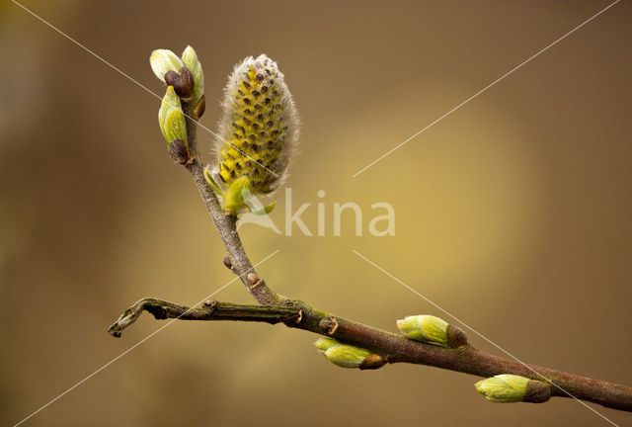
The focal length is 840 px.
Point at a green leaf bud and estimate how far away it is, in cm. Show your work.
Location: (172, 118)
Opposite edges: (168, 87), (170, 146)
Apparent size = sqrt((170 - 168)^2 + (146 - 87)^2) = 59 px
Actual size: about 1.1 cm
Distance from the camera = focal length * actual size / apparent size = 840 * 1.1 / 59 = 15.7 cm
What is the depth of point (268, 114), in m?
0.159
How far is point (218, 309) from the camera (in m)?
0.137
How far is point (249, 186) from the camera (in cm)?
16.2
